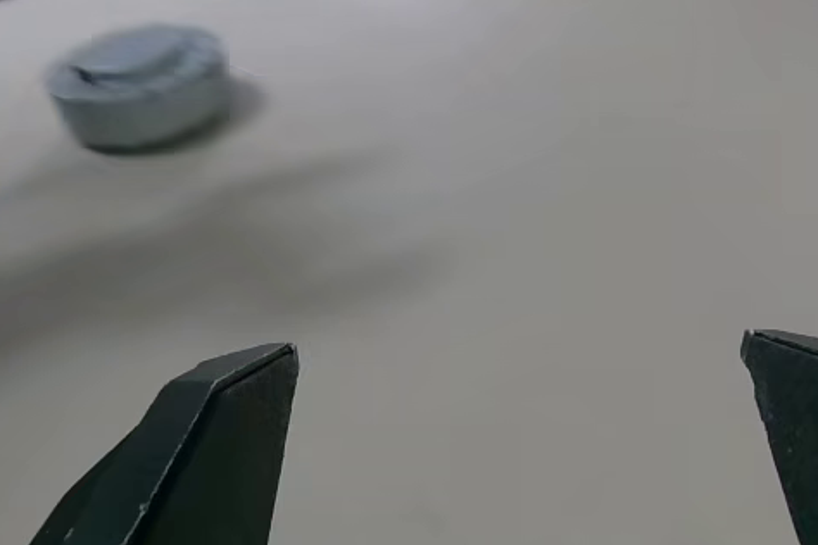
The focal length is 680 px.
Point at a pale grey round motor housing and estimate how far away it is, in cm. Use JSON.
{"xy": [133, 88], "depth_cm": 35.8}
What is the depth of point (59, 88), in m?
0.37
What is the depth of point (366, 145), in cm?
33.8
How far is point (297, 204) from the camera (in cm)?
30.2
